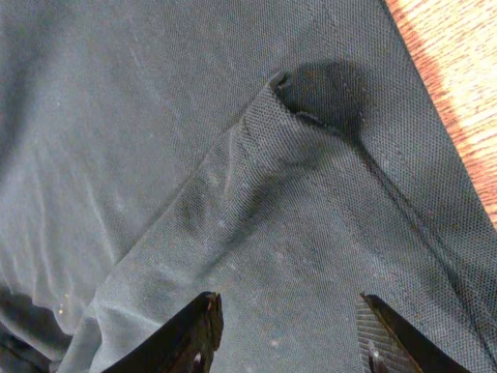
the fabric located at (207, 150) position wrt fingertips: 3.5cm left, then 2.5cm up, then 6.6cm forward.
